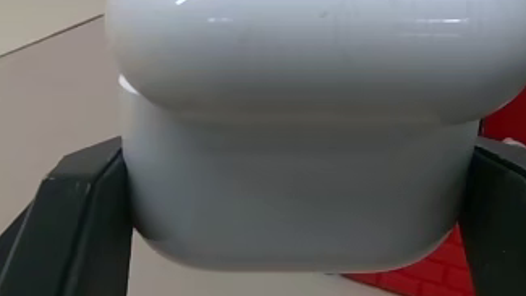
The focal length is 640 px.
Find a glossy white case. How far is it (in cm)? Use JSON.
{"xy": [309, 84], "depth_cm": 7.1}
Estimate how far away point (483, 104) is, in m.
0.074
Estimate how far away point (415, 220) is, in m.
0.088
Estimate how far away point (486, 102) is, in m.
0.074
